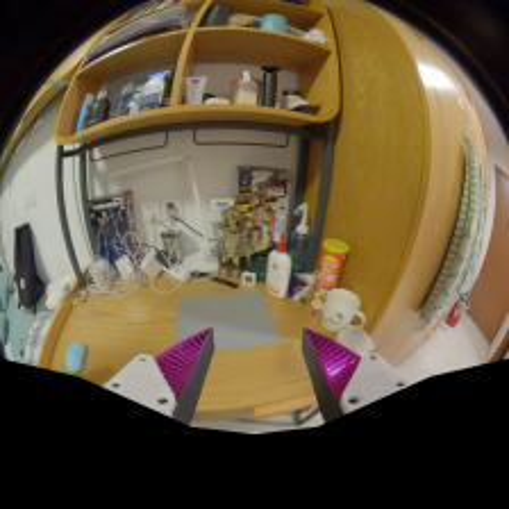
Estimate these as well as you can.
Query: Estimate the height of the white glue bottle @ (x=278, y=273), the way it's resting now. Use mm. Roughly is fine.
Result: 171 mm.
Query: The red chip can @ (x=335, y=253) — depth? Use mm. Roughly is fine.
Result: 459 mm.
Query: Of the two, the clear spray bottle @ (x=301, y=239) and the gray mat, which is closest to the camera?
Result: The gray mat.
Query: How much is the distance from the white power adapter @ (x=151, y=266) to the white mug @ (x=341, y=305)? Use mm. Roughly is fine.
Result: 618 mm.
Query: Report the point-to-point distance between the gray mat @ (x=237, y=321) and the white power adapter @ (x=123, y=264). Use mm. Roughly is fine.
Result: 478 mm.
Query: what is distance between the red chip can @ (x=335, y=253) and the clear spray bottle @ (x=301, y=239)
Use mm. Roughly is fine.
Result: 219 mm.
